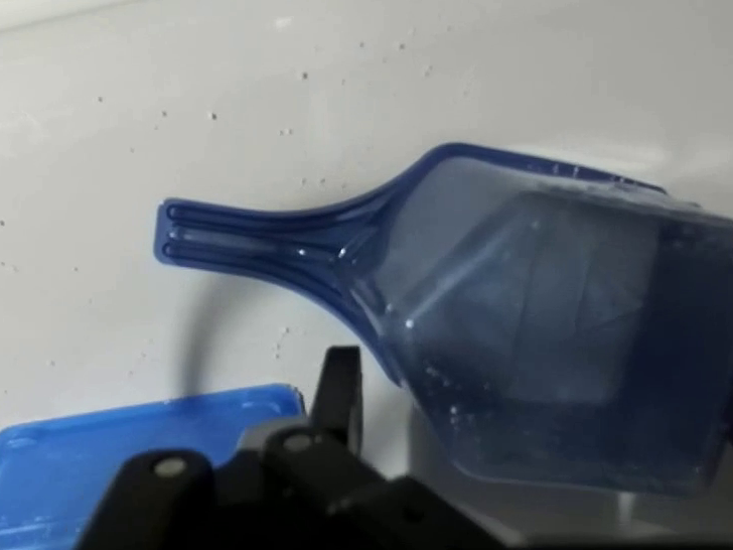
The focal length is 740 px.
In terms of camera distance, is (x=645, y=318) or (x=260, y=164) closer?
(x=645, y=318)

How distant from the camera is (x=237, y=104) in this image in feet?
0.597

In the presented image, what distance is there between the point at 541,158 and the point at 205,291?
0.093 meters

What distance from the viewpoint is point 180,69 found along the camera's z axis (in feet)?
0.590

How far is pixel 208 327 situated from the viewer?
192 millimetres

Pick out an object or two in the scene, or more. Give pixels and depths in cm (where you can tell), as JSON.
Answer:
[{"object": "brighter blue scoop", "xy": [84, 494]}, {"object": "dark blue translucent scoop", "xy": [567, 292], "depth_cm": 12.3}]

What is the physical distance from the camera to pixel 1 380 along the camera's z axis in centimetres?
19.1

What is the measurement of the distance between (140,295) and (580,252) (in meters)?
0.115

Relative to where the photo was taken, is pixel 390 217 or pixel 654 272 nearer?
pixel 654 272

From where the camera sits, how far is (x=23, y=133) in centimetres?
18.0

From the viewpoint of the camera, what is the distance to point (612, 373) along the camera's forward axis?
0.127 meters

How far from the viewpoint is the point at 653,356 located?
0.127 metres

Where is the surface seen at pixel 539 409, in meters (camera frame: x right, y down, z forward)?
(0.030, 0.024, 0.128)

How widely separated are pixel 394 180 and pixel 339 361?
5.8 cm

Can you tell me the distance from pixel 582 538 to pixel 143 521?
0.507 feet

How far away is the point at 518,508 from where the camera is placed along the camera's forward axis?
0.210 m

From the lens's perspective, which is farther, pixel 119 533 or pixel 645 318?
pixel 645 318

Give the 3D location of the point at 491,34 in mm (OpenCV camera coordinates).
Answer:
(31, -60, 183)
